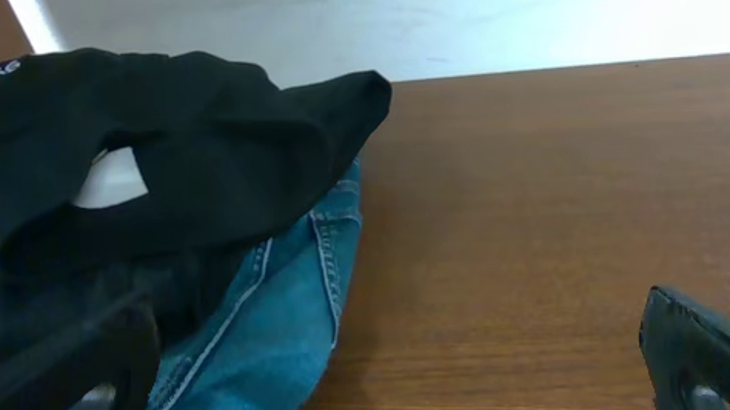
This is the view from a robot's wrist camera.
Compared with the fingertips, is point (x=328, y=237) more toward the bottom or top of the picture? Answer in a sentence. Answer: Point (x=328, y=237) is closer to the top edge than the fingertips.
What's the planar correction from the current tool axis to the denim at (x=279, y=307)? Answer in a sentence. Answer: The alignment correction needed for the denim at (x=279, y=307) in the gripper's own frame is 0.069 m to the left and 0.136 m down.
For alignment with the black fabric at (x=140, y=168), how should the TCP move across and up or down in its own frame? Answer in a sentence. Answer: You'd move 0.121 m to the left and 0.042 m down.
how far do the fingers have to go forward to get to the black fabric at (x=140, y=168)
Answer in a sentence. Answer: That'd be 0.129 m.
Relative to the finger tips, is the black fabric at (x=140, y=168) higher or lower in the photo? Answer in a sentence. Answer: The black fabric at (x=140, y=168) is higher in the photo.
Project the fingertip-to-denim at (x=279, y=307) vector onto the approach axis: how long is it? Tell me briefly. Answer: Approx. 0.139 m.
